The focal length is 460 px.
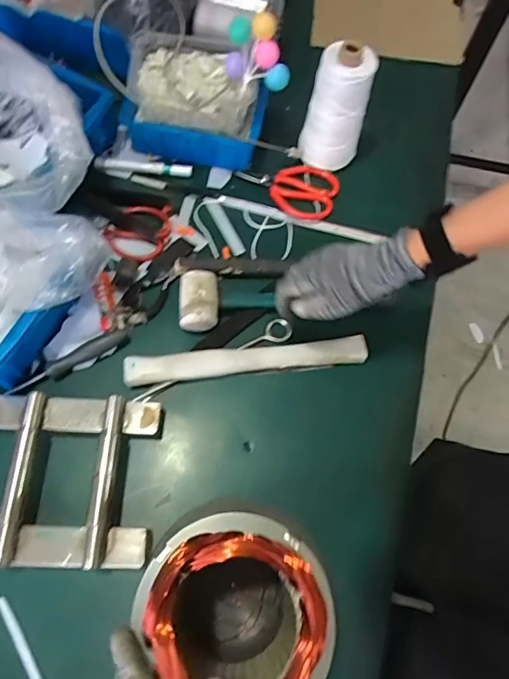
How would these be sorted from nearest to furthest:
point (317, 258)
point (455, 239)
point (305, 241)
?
point (455, 239) → point (317, 258) → point (305, 241)

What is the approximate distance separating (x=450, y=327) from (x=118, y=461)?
118.0cm

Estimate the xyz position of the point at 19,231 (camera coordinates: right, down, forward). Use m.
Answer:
(-0.267, -0.123, 0.527)

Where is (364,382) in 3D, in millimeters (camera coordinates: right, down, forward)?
(137, 53, 577)

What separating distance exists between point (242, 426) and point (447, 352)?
1.032 metres

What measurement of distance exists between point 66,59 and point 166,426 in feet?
1.950

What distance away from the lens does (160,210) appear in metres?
0.657

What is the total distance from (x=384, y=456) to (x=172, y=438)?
253 millimetres

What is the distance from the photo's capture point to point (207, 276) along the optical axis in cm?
58.5

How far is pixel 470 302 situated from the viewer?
1399mm

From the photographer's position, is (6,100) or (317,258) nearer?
(317,258)

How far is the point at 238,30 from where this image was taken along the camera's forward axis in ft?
1.830

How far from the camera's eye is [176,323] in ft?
1.998

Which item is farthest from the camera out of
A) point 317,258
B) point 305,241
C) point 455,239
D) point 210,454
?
point 305,241

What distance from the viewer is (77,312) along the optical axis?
602 millimetres

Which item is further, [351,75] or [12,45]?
[351,75]

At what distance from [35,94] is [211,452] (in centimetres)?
46.2

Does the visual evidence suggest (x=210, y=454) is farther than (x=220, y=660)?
Yes

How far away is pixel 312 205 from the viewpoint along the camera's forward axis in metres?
0.679

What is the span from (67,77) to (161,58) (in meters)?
0.129

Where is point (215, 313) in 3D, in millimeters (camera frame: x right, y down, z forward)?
(-48, -33, 580)

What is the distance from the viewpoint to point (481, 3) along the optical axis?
1.799 metres

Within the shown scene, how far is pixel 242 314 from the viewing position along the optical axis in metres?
0.606
